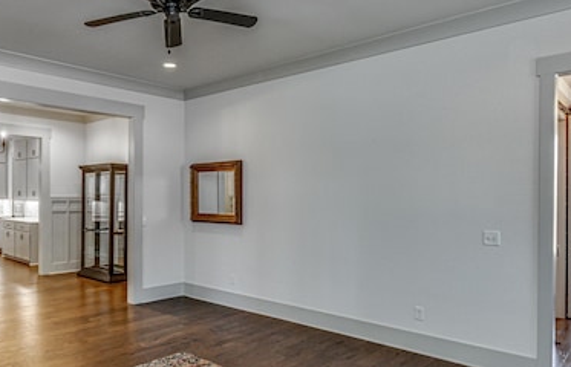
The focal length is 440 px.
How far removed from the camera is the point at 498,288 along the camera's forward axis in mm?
3855

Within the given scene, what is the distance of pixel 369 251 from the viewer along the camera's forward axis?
4533 mm

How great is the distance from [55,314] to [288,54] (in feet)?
13.3

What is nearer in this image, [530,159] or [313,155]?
[530,159]

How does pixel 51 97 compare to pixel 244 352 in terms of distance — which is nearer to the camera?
pixel 244 352

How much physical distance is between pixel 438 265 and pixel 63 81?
4417 mm

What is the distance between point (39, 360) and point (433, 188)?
3.83 metres

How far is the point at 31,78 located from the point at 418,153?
4083mm

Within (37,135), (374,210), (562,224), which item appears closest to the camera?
(374,210)

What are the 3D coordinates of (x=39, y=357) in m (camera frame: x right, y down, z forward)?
(-2.20, 1.55, 3.56)

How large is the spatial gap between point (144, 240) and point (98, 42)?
2.69m

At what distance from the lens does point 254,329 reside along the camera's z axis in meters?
4.70

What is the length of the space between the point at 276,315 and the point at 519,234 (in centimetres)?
265

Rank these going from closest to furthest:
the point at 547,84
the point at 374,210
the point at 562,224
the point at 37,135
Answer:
the point at 547,84
the point at 374,210
the point at 562,224
the point at 37,135

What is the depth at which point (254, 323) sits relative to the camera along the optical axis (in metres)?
4.93

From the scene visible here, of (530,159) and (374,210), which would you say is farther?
(374,210)

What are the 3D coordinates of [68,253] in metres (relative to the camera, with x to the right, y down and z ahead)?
(-4.18, 1.33, 7.88)

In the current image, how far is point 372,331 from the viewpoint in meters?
4.46

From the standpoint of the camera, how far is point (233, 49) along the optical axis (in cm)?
459

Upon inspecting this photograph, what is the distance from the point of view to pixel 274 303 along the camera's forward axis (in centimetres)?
520

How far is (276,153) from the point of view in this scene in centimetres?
529

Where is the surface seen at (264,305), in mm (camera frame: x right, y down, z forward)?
(-281, 1489, 5290)

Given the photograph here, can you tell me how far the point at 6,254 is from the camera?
29.8 ft
